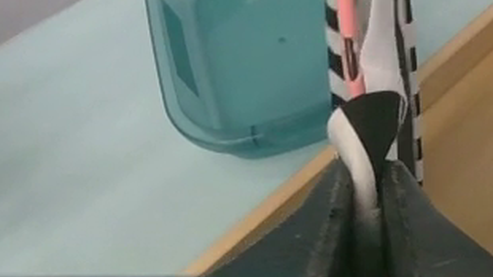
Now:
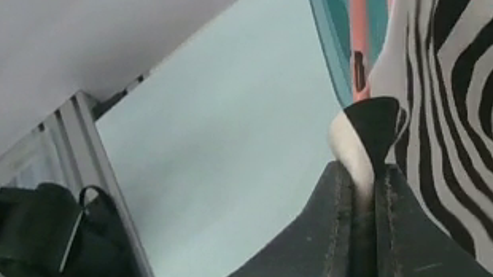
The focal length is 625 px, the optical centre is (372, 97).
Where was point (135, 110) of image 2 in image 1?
out of view
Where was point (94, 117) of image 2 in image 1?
out of view
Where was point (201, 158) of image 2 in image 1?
[12, 161]
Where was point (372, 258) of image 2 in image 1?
on the gripper
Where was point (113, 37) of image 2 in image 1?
out of view
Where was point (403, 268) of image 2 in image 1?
on the gripper
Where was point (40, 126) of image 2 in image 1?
out of view
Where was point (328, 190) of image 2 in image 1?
on the gripper
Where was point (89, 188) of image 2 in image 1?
out of view
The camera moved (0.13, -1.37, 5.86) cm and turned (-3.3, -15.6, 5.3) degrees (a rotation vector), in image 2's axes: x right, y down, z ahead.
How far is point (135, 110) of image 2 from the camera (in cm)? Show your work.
Match in image 1: out of view, so can't triangulate
Estimated depth ≈ 80.9 cm
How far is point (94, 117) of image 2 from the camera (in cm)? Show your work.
Match in image 1: out of view, so can't triangulate
Estimated depth ≈ 85.0 cm
